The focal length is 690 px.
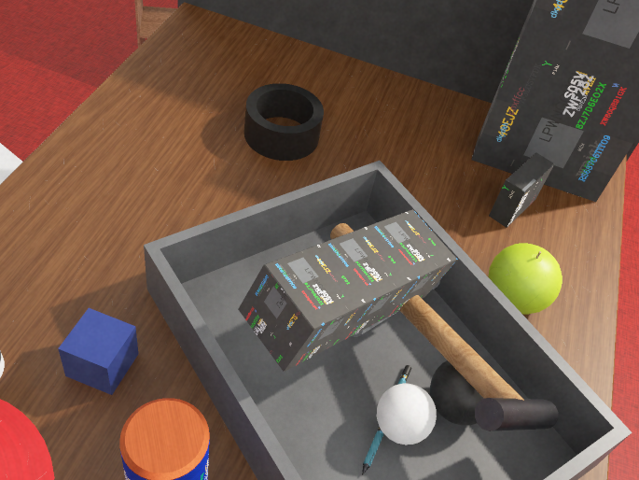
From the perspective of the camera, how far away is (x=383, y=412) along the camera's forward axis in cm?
64.2

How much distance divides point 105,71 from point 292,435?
204.9cm

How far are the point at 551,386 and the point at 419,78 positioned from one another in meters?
0.564

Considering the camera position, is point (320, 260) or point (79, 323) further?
point (79, 323)

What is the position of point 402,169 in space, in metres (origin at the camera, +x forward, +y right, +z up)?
(0.935, 0.113, 0.096)

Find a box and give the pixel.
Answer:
(342, 286)

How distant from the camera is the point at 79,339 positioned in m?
0.644

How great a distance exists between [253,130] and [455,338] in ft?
1.316

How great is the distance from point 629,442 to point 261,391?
140.3cm

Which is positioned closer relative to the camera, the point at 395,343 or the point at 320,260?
the point at 320,260

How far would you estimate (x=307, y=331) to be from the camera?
0.559 m

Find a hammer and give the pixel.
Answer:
(476, 372)

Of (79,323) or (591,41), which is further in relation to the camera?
(591,41)

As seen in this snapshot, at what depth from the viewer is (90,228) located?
795 mm

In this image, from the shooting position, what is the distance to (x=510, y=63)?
33.52 inches

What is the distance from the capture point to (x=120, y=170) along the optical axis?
861 millimetres

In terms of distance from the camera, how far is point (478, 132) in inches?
39.85

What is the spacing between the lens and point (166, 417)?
53.0 cm

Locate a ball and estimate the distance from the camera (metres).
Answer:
(406, 414), 0.631 metres

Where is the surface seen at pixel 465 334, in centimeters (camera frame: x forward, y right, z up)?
(76.6, 16.4, -10.6)
